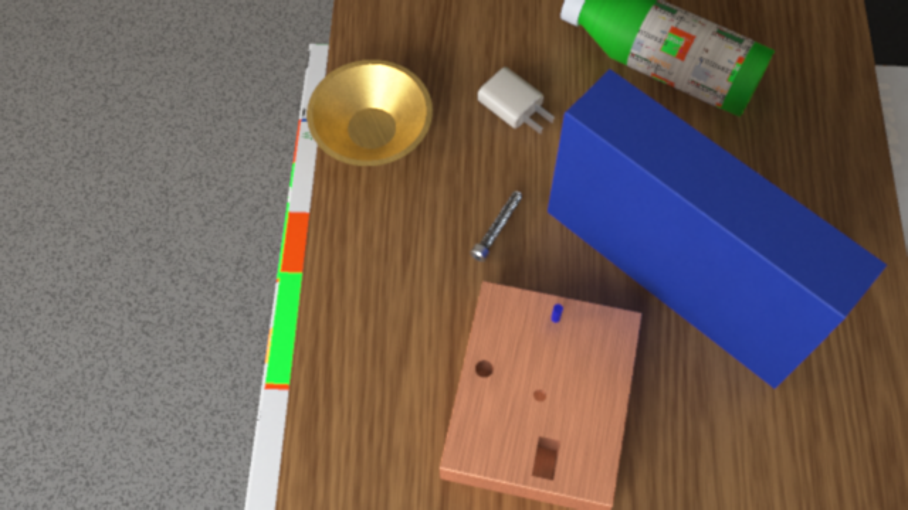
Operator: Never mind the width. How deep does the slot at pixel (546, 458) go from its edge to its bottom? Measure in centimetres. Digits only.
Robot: 2.5
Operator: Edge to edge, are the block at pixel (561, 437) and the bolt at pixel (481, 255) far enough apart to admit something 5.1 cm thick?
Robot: No
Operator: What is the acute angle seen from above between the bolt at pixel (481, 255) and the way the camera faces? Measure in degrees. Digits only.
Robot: 32
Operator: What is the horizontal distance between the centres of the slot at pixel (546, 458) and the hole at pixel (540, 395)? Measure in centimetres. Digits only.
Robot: 3.9
